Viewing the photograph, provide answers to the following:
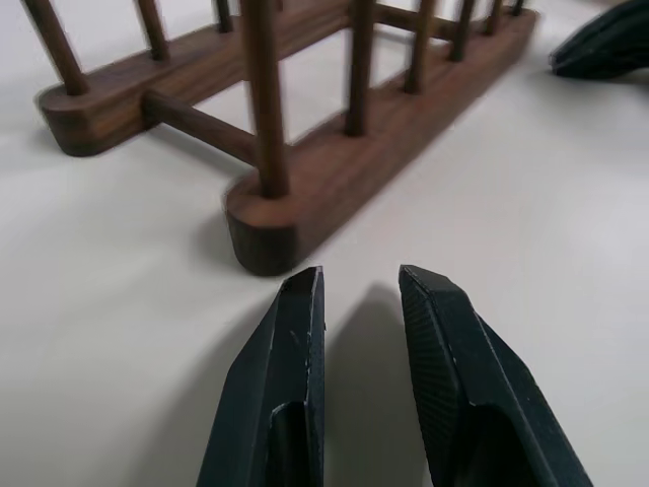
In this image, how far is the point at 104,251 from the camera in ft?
0.386

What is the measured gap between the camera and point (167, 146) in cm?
15.6

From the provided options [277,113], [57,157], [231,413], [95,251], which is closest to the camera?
[231,413]

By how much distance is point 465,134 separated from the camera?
0.166 meters

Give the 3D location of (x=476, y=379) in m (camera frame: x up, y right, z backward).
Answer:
(-0.021, 0.024, -0.062)

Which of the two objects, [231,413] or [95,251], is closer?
[231,413]

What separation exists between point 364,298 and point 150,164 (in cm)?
9.5

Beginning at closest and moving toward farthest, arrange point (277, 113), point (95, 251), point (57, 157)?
point (277, 113)
point (95, 251)
point (57, 157)

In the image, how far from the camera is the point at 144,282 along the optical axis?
110 millimetres

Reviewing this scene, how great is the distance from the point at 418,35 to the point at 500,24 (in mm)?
95

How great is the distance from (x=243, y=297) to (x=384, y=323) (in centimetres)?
3.8

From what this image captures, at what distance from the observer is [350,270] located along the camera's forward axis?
11.6 centimetres

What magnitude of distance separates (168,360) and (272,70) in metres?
0.070

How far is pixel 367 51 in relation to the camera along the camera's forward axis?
109 mm

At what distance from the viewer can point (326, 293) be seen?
0.110 m

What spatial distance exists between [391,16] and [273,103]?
178 millimetres

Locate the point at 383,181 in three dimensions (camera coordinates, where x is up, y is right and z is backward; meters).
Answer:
(0.022, 0.020, -0.138)

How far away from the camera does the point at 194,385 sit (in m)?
0.091

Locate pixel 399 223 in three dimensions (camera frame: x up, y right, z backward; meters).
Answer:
(0.007, 0.024, -0.130)

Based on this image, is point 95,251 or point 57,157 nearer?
point 95,251

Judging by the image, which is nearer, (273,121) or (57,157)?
(273,121)

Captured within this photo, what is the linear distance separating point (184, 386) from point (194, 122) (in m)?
0.095

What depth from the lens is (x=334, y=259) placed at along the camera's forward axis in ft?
0.390
